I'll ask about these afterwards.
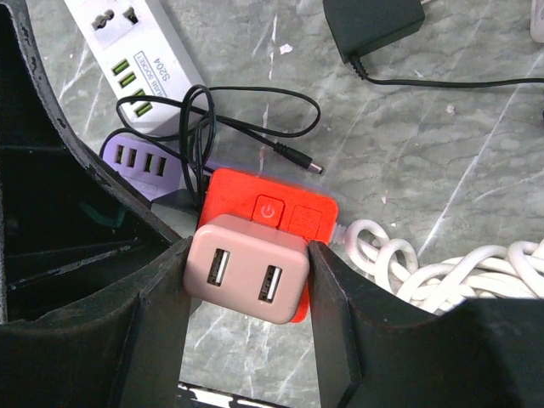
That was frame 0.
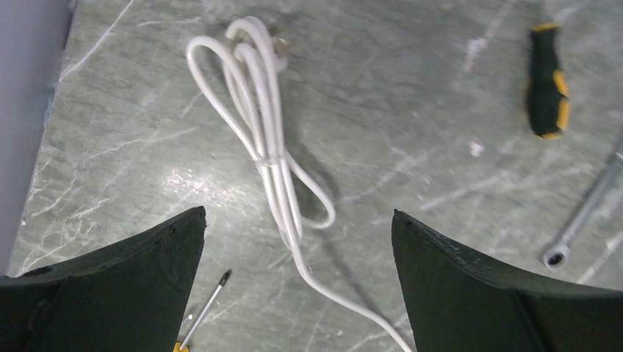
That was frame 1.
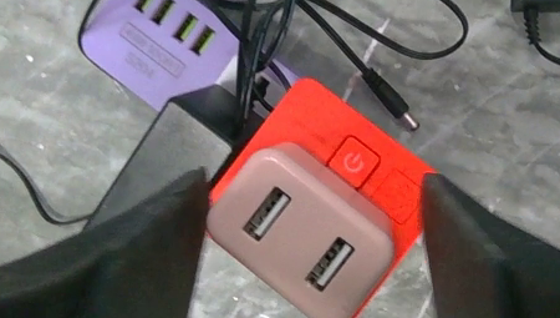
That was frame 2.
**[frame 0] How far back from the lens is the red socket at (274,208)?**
16.2 centimetres

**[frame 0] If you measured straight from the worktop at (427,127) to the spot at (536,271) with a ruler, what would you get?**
10.1 centimetres

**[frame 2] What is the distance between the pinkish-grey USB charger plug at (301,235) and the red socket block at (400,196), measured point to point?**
5.1 centimetres

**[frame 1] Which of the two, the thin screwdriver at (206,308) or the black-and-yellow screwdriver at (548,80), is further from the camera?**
The thin screwdriver

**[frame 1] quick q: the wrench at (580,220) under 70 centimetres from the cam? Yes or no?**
Yes

